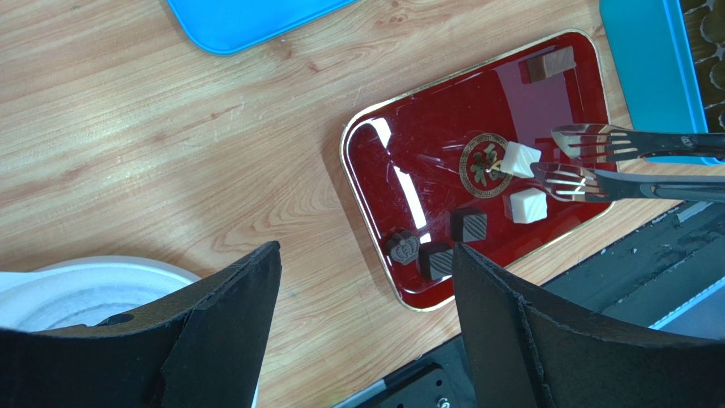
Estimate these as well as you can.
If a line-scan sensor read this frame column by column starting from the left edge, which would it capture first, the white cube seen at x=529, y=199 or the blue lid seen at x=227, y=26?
The blue lid

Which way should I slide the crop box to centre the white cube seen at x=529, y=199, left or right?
Right

